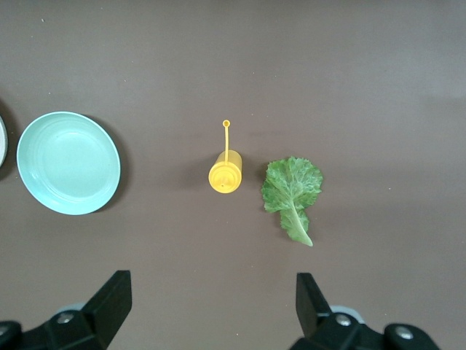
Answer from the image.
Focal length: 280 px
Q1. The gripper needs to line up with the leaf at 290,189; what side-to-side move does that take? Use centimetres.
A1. Right 11.9 centimetres.

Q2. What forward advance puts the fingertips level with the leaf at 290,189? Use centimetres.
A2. 36.8 centimetres.

